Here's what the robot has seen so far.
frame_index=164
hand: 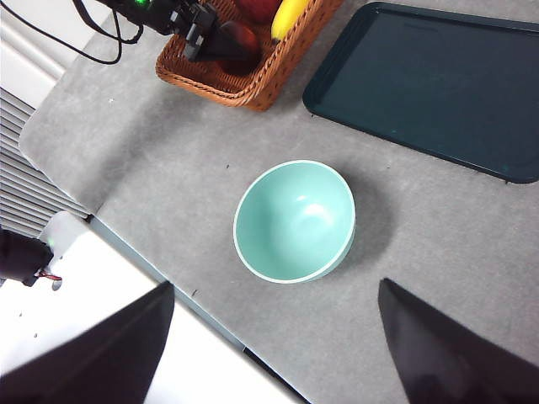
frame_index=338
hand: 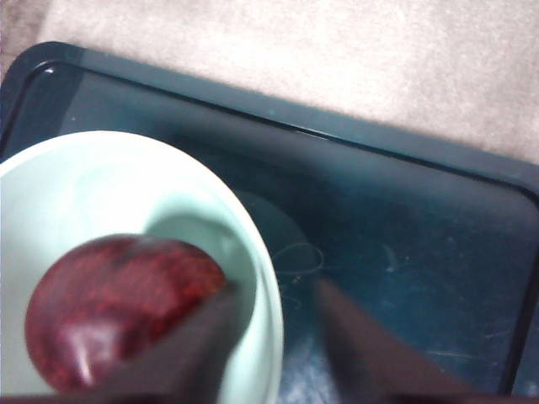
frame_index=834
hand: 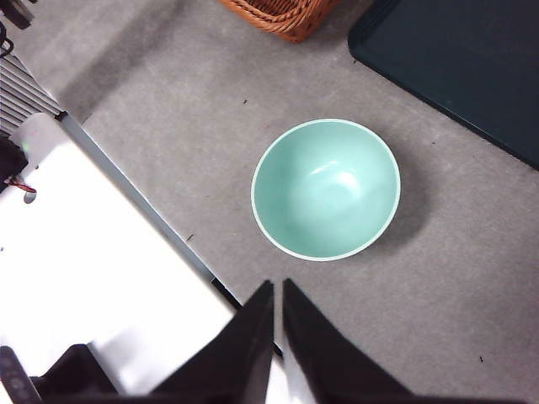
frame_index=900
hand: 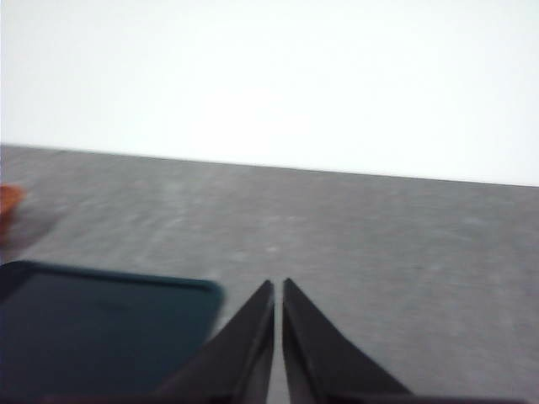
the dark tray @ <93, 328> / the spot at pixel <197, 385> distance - 0.357 meters
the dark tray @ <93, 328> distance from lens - 0.372 meters
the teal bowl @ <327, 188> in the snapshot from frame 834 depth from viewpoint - 0.352 meters
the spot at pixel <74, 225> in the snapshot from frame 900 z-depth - 0.534 meters
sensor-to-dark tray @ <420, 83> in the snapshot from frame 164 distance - 0.404 meters
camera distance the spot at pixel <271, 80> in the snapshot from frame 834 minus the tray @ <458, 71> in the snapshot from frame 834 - 0.061 meters
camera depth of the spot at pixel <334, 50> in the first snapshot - 0.472 meters
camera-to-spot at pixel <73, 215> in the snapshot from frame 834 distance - 0.436 meters
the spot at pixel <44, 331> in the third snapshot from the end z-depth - 0.106 meters
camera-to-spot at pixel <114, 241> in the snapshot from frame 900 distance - 0.507 meters
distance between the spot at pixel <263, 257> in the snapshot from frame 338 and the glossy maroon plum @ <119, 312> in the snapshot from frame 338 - 0.042 meters
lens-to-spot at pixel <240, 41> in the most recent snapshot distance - 0.646 meters
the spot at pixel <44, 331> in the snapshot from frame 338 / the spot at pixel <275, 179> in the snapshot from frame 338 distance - 0.099 meters
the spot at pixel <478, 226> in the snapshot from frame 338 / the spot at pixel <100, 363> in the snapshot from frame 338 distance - 0.137 meters
